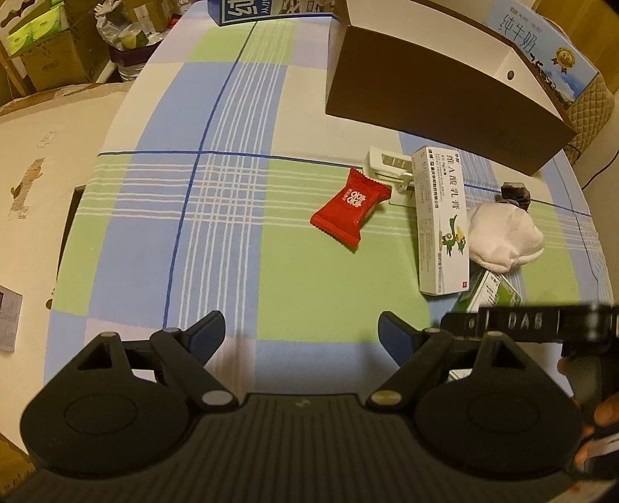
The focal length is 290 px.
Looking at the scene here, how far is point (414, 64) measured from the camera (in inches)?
8.86

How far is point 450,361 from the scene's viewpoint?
0.274ft

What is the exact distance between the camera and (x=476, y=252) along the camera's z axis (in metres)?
0.229

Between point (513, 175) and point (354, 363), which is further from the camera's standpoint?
point (513, 175)

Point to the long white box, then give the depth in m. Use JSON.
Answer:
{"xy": [440, 220], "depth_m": 0.217}

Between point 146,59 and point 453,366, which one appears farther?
point 146,59

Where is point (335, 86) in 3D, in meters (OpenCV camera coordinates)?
(0.034, -0.167, 0.268)

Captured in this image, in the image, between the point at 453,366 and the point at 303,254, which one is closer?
the point at 453,366

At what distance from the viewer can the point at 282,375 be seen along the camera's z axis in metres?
0.198

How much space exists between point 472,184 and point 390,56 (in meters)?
0.183

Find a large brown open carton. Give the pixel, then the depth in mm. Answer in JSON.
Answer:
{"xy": [445, 88], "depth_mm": 244}

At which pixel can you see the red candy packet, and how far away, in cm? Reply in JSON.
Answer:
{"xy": [350, 211], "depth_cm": 23.9}

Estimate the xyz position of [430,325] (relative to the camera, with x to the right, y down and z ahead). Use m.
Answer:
(0.111, 0.070, 0.229)

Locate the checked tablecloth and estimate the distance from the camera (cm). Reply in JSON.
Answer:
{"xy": [217, 216], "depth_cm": 24.2}

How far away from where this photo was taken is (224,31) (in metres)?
0.364

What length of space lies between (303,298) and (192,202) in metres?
0.128

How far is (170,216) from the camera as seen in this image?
0.235m

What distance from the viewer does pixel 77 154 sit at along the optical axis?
1.797ft

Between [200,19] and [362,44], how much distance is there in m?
0.365

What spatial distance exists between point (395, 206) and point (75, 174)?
0.705m

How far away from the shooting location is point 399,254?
253 millimetres
